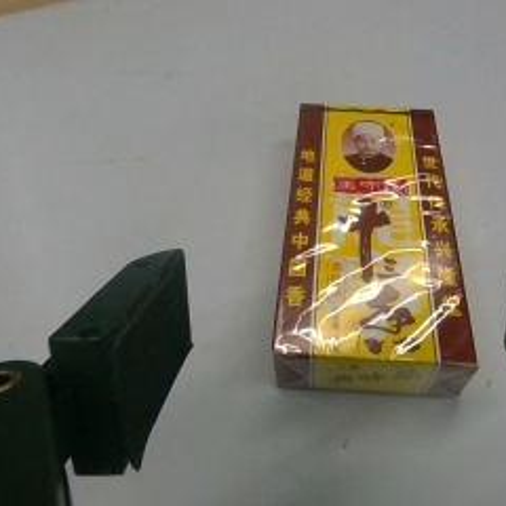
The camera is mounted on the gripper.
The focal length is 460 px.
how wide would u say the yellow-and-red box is 5.8 centimetres.
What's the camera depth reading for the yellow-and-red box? 13.5 centimetres.
